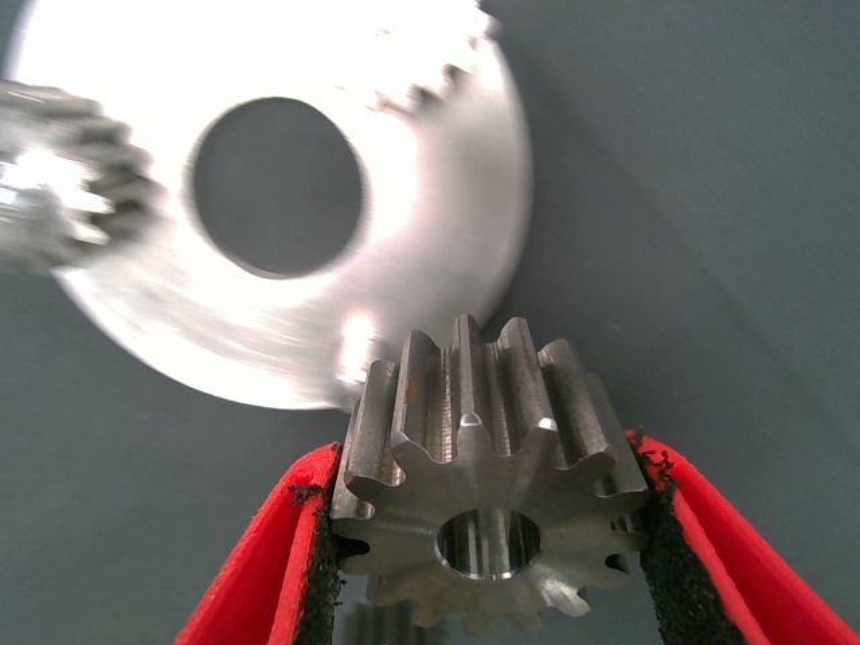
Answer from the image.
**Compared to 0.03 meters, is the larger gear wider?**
yes

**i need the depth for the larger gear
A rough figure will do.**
0.07 meters, roughly.

